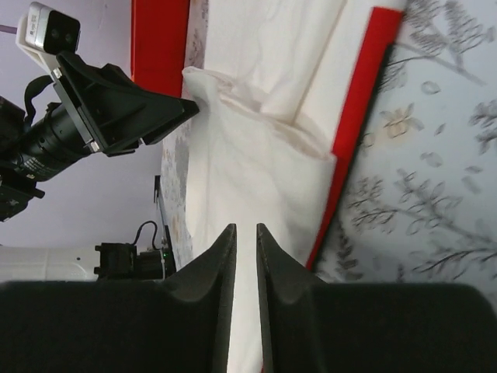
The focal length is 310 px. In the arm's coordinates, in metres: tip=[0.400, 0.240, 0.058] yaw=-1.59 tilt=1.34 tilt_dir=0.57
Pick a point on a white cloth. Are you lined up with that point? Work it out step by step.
White cloth: at (261, 167)
Spot straight below the gripper: (287, 228)
Offset right in the picture: about -0.023 m
Offset up in the picture: about 0.035 m
Picture right, in the arm's axes = (cos(yaw), sin(yaw)) = (cos(-1.59), sin(-1.59)) = (-0.019, -1.000)
Picture up, in the arm's axes = (-sin(yaw), cos(yaw)) = (1.000, -0.019)
Move = offset right * picture right + offset up * picture up = -0.023 * (-0.019, -1.000) + 0.035 * (1.000, -0.019) = (0.035, 0.022) m
Target = tip + move = (0.400, 0.240) + (0.035, 0.022) = (0.435, 0.262) m
Length of the move = sqrt(0.035^2 + 0.022^2) = 0.041 m
Lined up (within 0.02 m)? 0.041 >= 0.02, so no
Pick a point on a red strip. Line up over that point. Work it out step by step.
Red strip: at (380, 35)
Spot straight below the gripper: (287, 228)
Offset right in the picture: about 0.063 m
Offset up in the picture: about 0.070 m
Picture right, in the arm's axes = (cos(yaw), sin(yaw)) = (cos(-1.59), sin(-1.59)) = (-0.019, -1.000)
Picture up, in the arm's axes = (-sin(yaw), cos(yaw)) = (1.000, -0.019)
Move = offset right * picture right + offset up * picture up = 0.063 * (-0.019, -1.000) + 0.070 * (1.000, -0.019) = (0.069, -0.064) m
Target = tip + move = (0.400, 0.240) + (0.069, -0.064) = (0.469, 0.176) m
Length of the move = sqrt(0.069^2 + (-0.064)^2) = 0.094 m
Lined up to begin with (within 0.02 m)? 0.094 >= 0.02, so no
